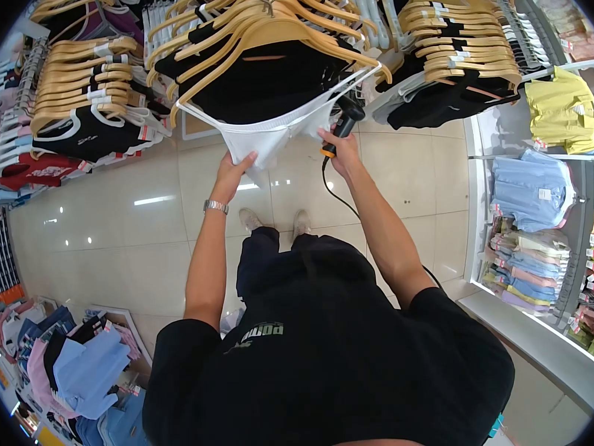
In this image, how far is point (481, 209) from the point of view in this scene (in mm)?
1282

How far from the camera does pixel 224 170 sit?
0.473 metres

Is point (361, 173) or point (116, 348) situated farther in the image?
point (116, 348)

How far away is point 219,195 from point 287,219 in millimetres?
917

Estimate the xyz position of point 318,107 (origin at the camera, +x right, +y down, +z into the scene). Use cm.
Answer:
(4.2, -22.5, 40.4)

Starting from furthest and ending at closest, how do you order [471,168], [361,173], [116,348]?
[471,168] > [116,348] > [361,173]

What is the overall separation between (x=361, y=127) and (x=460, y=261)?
1286mm

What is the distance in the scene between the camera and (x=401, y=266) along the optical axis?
385mm

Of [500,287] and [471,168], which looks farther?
[471,168]

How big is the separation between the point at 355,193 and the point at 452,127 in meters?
1.451

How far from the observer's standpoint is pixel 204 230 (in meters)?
0.445

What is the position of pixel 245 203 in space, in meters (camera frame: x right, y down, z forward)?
(-0.291, -0.108, 1.253)

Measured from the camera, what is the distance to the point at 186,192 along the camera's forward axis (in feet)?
4.080

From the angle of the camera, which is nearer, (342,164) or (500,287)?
(342,164)

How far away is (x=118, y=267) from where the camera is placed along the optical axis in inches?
56.42

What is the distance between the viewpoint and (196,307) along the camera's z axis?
376 millimetres

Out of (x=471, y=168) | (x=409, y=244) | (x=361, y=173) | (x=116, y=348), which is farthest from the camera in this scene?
(x=471, y=168)

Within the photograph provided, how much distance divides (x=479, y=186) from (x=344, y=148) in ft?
4.821

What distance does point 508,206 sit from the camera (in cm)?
99.5

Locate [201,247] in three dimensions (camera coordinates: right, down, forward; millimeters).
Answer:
(-193, 50, 431)

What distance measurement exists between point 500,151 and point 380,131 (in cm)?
104.6

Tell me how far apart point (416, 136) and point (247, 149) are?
1309 mm

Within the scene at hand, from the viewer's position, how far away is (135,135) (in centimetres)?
54.2
